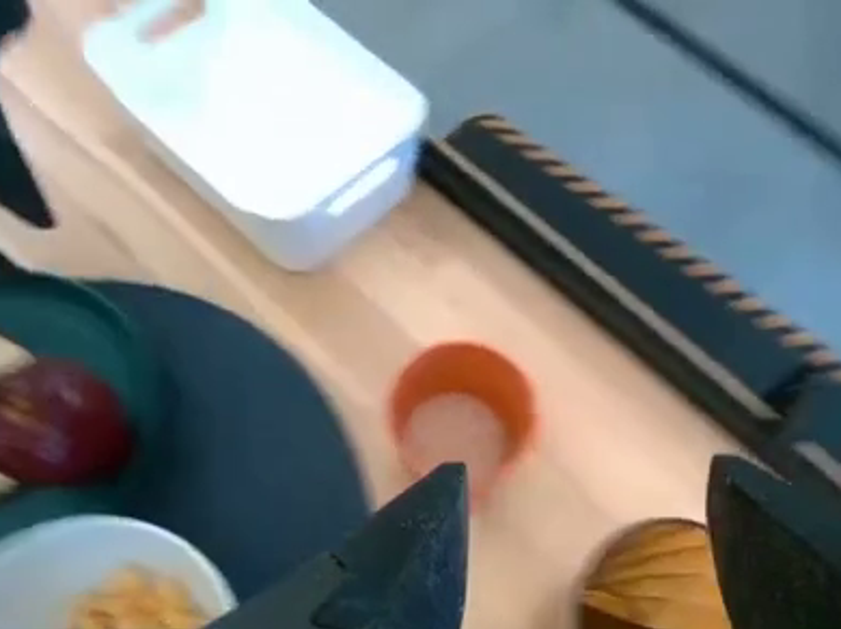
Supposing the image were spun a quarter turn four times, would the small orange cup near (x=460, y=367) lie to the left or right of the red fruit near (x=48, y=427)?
Right

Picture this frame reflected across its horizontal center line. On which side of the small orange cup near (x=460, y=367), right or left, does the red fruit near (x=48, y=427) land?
Left

